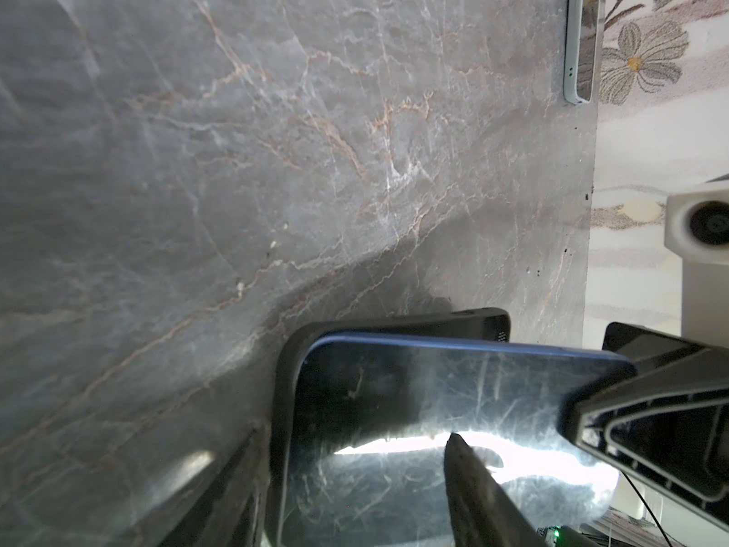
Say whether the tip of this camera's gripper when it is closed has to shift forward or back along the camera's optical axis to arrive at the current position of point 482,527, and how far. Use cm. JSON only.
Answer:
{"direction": "back", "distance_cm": 2.7}

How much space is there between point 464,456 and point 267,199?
0.087m

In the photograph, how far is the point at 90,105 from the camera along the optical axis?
62 mm

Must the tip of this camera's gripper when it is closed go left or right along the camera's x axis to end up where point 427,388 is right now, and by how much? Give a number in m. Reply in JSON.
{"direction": "right", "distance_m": 0.024}

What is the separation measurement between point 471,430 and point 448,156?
0.122 m

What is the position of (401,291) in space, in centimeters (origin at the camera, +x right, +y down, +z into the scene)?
(1.8, 0.8, 14.6)

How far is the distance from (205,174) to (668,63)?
25.48 inches

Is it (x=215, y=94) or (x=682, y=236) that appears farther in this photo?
(x=682, y=236)

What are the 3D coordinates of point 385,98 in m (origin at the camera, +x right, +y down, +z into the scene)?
(0.008, -0.067, 0.124)

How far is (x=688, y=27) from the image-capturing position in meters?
0.418

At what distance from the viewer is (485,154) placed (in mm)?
193

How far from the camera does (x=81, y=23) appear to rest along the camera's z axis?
6.0cm

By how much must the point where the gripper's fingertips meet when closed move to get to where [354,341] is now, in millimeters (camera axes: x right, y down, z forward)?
(-1, -30, 1)

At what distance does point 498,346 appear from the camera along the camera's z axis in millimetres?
114

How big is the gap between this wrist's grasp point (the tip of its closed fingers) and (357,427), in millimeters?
5

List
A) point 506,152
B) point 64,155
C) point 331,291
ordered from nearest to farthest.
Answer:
point 64,155 → point 331,291 → point 506,152

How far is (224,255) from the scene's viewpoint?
85 millimetres

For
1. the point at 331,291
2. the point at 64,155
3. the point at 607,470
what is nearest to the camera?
the point at 64,155

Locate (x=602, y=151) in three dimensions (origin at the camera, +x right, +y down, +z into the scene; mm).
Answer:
(393, -189, 510)

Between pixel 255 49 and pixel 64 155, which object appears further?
pixel 255 49

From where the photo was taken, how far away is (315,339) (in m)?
0.092

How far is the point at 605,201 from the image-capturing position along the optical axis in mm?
524

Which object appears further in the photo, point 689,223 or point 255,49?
point 689,223

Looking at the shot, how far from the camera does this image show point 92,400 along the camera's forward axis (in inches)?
2.65

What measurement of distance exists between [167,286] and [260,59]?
65 mm

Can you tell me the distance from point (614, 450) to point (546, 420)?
3.7 cm

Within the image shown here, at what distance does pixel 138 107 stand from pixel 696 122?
0.654 m
